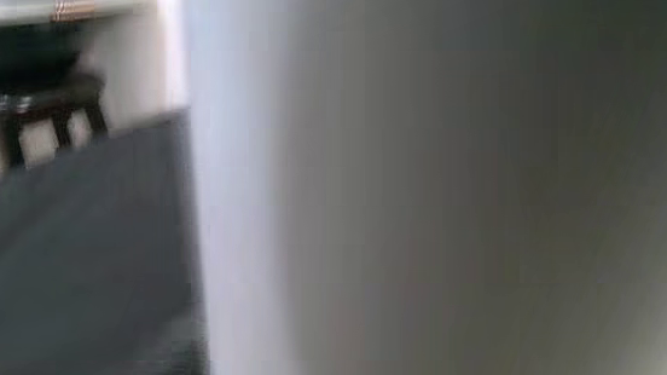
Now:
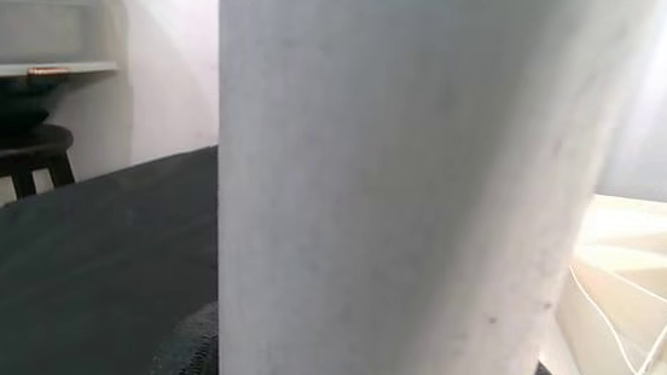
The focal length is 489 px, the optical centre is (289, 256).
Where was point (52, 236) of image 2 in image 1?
[83, 194]
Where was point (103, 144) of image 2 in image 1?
[138, 86]
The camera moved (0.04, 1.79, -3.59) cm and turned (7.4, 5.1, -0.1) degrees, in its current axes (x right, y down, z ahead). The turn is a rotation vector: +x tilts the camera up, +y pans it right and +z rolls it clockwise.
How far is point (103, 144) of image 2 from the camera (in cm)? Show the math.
In image 1: (138, 86)
Lens distortion: small
Without the rotation = (138, 86) rotated by (-7.4, -5.1, 0.1) degrees = (96, 150)
Disparity in x = 96 - 103 = -7 px, too small to triangulate
Depth by eye ≈ 87.5 cm
